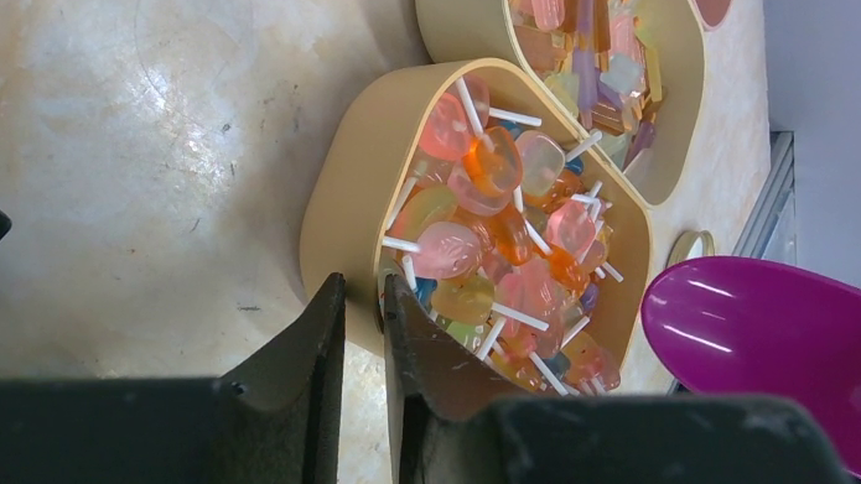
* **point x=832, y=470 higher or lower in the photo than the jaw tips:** lower
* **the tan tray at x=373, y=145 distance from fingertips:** 0.04 m
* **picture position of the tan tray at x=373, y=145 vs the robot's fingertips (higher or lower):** higher
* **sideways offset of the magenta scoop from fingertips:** right 0.15 m
